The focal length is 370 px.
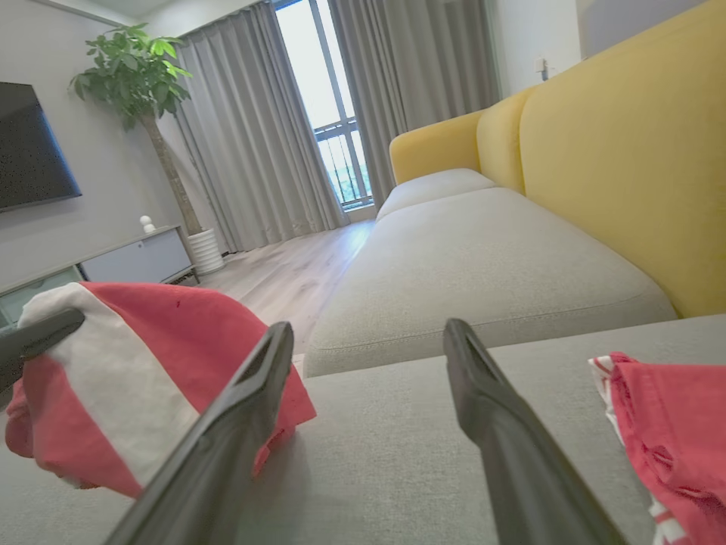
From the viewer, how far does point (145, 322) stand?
0.649 ft

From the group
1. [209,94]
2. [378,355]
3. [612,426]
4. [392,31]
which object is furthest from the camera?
[209,94]

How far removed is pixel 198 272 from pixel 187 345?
10.888 ft

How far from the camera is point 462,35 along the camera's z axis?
314.3 centimetres

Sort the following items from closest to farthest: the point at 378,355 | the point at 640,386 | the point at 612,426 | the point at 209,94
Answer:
1. the point at 640,386
2. the point at 612,426
3. the point at 378,355
4. the point at 209,94

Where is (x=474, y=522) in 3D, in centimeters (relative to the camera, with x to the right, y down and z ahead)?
(6.4, 14.2, 20.0)

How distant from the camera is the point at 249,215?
12.920 feet

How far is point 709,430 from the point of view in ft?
0.611

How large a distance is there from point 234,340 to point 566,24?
1926 millimetres

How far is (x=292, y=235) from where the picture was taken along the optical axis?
12.913 feet

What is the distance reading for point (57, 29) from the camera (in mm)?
2643

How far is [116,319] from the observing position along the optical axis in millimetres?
190

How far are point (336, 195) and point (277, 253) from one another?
88.1 centimetres

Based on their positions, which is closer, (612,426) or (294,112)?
(612,426)

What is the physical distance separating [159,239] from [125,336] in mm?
2871

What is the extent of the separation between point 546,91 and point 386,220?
628 mm

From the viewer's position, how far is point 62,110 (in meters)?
2.548

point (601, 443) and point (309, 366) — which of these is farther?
point (309, 366)

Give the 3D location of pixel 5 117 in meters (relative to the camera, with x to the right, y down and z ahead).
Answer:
(-2.041, -0.888, 2.111)

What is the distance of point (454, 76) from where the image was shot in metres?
3.243

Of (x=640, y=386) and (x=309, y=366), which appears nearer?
(x=640, y=386)

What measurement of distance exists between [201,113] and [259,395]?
4226 millimetres

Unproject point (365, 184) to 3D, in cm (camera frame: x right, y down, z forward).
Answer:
(2.7, -87.6, 381.3)
